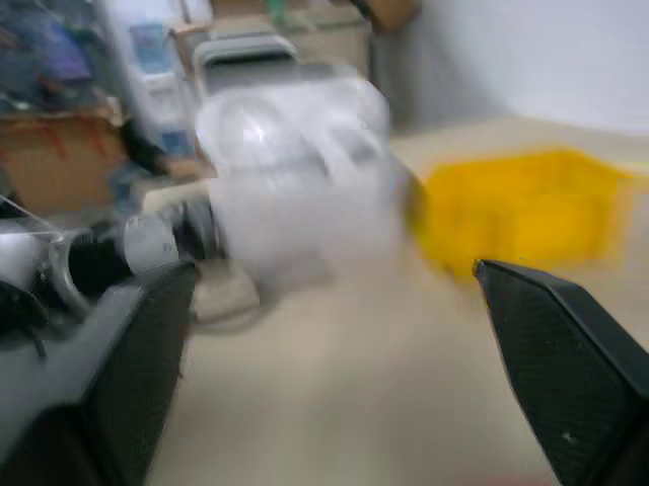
### Can you tell me whether the spot at [501, 264] or the spot at [544, 344] is closer to the camera?
The spot at [544, 344].

### Can you tell me whether the spot at [24, 236] or the spot at [608, 227] is closer to the camera?
The spot at [24, 236].

### Can you tell me whether the spot at [47, 247] or the spot at [553, 336] is closer to the camera?
The spot at [553, 336].

### Compute the depth of the spot at [641, 418] in camera coordinates.
Approx. 0.054 metres.

### Determine the distance from the spot at [24, 236] to the spot at [501, 264].
Approx. 0.328 metres.

